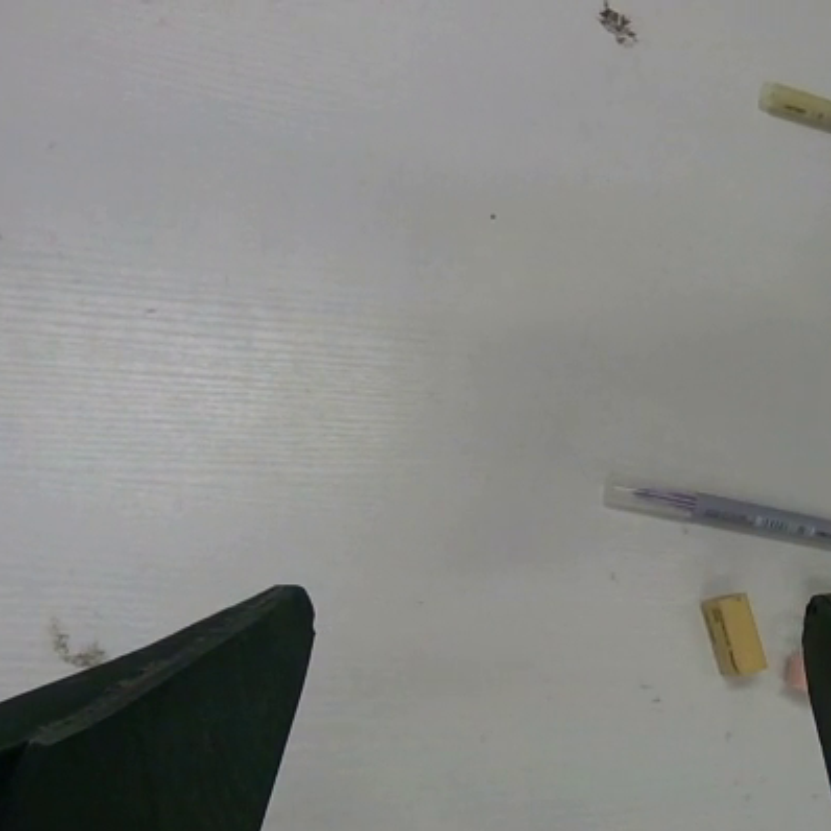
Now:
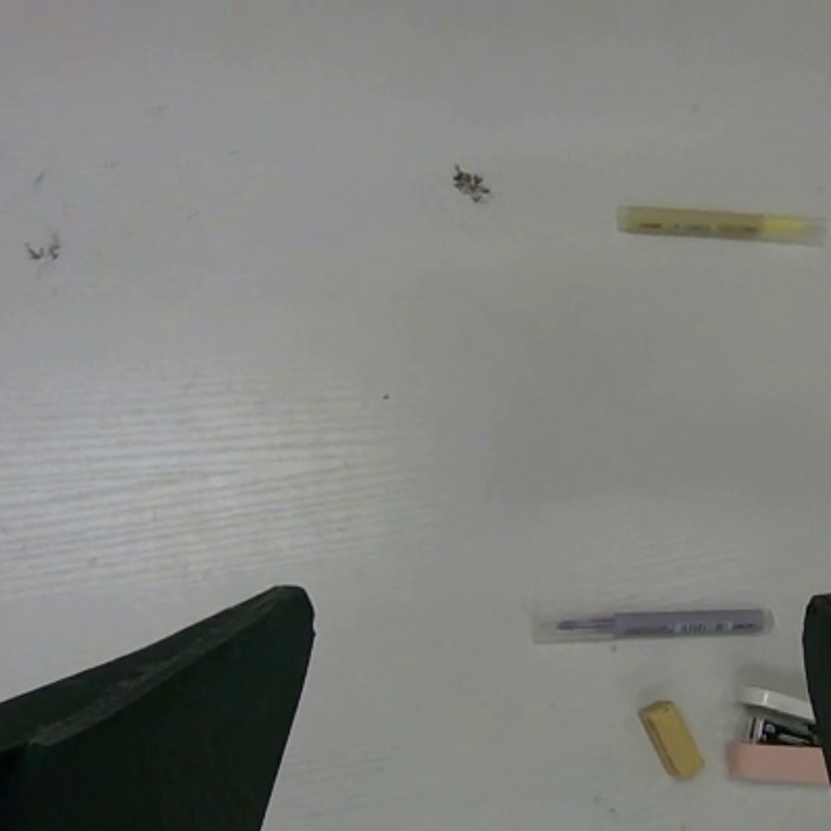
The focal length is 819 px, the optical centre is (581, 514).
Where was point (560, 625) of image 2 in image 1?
[636, 492]
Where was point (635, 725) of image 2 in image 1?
[696, 616]
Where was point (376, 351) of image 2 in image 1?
[491, 167]
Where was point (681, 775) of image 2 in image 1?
[739, 676]
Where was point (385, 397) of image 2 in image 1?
[492, 216]
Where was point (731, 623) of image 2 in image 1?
[814, 529]
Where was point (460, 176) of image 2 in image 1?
[607, 13]
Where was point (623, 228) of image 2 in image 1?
[765, 107]
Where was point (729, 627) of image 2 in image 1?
[811, 533]
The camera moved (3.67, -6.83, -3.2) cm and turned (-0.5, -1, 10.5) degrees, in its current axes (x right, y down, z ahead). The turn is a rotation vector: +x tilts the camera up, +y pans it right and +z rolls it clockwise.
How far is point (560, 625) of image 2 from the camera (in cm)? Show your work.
In image 1: (636, 492)
Lens distortion: small
Corrected for the turn = (636, 492) rotated by (0.5, 1, -10.5) degrees = (645, 474)
Parallax in y = 474 - 625 = -151 px
Pixels from centre = 474 - 514 = -40 px
Depth = (focal length × move down - pixels from centre × move ahead) / parallax = (819 × (-6.83) - (-40) × (-3.2)) / (-151) = (-5593.77 - 128) / (-151) = -5721.77 / (-151) = 37.9 cm
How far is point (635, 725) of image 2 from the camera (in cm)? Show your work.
In image 1: (696, 616)
Lens distortion: small
Corrected for the turn = (696, 616) rotated by (0.5, 1, -10.5) degrees = (726, 585)
Parallax in y = 585 - 725 = -140 px
Pixels from centre = 585 - 514 = 71 px
Depth = (focal length × move down - pixels from centre × move ahead) / parallax = (819 × (-6.83) - 71 × (-3.2)) / (-140) = (-5593.77 - (-227.2)) / (-140) = -5366.57 / (-140) = 38.3 cm
